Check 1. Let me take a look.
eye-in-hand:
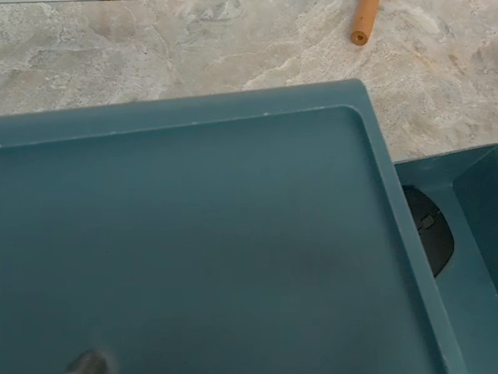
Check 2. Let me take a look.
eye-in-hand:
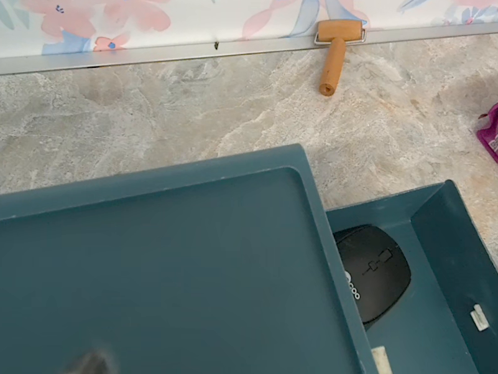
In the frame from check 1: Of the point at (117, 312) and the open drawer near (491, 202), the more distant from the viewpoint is the open drawer near (491, 202).
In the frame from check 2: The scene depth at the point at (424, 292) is 34.4 centimetres.
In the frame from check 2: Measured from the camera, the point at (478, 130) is 49.7 centimetres away.
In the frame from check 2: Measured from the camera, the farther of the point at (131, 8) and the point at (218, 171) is the point at (131, 8).
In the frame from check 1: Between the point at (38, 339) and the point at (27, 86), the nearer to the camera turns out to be the point at (38, 339).
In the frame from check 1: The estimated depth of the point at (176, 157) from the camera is 13.4 centimetres.
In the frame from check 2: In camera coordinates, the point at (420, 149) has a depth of 47.6 centimetres.
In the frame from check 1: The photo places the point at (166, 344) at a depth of 11.8 centimetres.
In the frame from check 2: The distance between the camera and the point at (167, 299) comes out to 16.6 centimetres.
